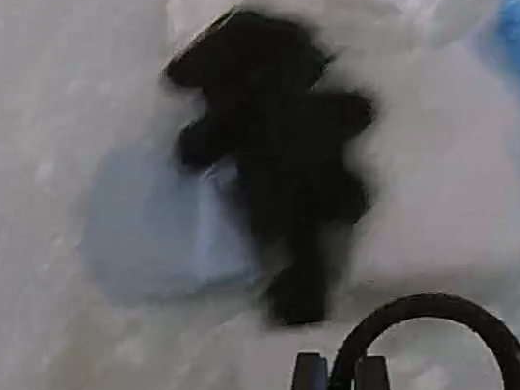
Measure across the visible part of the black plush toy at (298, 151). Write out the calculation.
Real span ≈ 7.9 cm
Edges: (230, 191), (376, 107)
Apparent span = √((376 − 230)² + (191 − 107)²) = 168 px
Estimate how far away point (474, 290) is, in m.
0.279
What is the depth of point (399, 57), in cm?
31.3
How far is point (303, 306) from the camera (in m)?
0.255
